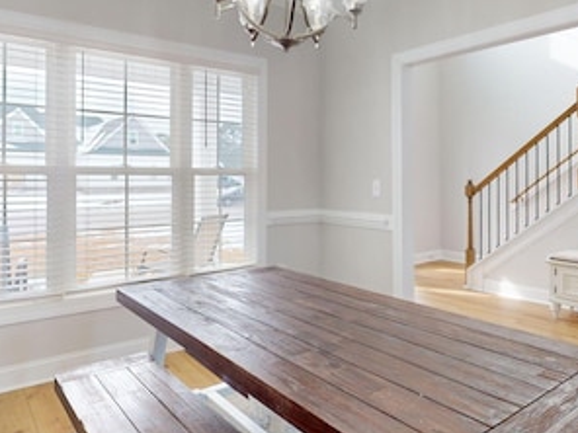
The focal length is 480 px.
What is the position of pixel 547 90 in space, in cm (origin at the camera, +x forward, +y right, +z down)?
(571, 315, -155)

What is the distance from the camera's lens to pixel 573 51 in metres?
5.45

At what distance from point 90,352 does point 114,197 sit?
3.11ft

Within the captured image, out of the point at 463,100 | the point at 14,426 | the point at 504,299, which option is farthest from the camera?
the point at 463,100

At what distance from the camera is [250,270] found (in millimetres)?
2546

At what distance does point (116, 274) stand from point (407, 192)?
2011 millimetres

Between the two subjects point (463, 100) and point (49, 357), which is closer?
point (49, 357)

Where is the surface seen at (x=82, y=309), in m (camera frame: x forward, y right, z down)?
(2.99, -1.24, 0.54)

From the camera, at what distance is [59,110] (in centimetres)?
284

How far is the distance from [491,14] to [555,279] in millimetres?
2516

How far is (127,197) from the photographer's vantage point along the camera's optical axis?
313 centimetres

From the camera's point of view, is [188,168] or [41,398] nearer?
[41,398]

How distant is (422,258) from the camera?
678 centimetres

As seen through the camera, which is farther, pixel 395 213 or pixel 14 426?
pixel 395 213

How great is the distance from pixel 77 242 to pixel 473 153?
5.34 meters

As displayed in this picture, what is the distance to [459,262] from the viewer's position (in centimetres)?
668

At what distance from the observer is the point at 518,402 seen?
1.10 metres

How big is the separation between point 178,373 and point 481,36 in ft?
8.92

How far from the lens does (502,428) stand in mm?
995

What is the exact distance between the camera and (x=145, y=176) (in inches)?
125

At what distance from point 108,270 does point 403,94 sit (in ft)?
7.48

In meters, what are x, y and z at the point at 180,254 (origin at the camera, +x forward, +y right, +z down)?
(3.36, -0.74, 0.25)

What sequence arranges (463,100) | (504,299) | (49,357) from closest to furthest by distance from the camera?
(49,357) < (504,299) < (463,100)
